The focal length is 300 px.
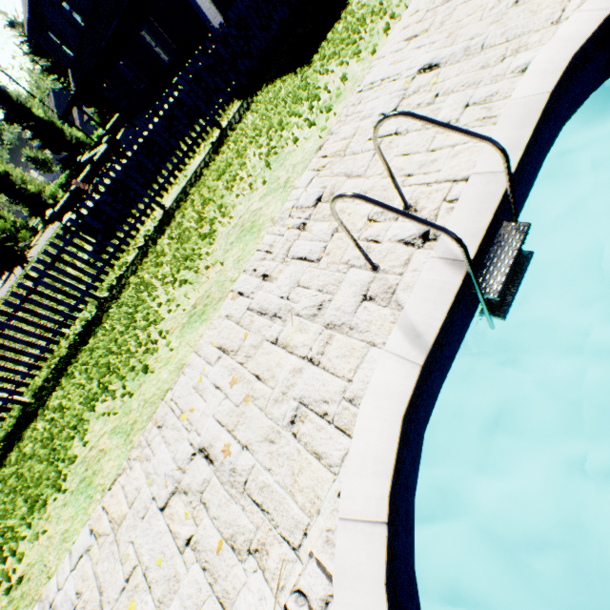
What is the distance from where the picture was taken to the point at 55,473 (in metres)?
4.37

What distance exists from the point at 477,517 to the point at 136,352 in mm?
5062

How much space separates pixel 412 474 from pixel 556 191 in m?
3.57

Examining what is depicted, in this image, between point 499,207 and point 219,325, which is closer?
point 499,207

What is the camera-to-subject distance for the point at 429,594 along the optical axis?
86.9 inches

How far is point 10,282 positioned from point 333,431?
47.3 m

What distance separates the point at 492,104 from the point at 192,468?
445 cm

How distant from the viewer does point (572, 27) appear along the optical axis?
2.68 metres

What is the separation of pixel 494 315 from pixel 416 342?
793mm

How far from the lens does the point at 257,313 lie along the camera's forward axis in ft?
11.3

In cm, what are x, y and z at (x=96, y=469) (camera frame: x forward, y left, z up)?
(396, 270, -213)

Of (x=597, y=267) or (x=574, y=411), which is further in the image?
(x=597, y=267)

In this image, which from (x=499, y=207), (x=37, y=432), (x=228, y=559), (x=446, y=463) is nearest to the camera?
(x=228, y=559)

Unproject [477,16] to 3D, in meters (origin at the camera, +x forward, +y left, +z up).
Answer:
(3.65, -2.07, 3.45)

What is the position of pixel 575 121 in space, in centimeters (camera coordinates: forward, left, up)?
(313, -278, 189)

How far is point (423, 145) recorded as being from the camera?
124 inches

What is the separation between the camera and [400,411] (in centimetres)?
201

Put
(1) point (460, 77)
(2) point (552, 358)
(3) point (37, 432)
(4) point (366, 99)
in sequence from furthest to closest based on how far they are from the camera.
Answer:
(3) point (37, 432), (4) point (366, 99), (2) point (552, 358), (1) point (460, 77)

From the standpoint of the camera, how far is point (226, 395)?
311 cm

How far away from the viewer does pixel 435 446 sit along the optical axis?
2721 millimetres

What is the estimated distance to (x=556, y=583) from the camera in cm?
293

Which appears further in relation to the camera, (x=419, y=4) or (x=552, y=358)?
(x=419, y=4)

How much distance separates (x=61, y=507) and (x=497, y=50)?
7.48 m
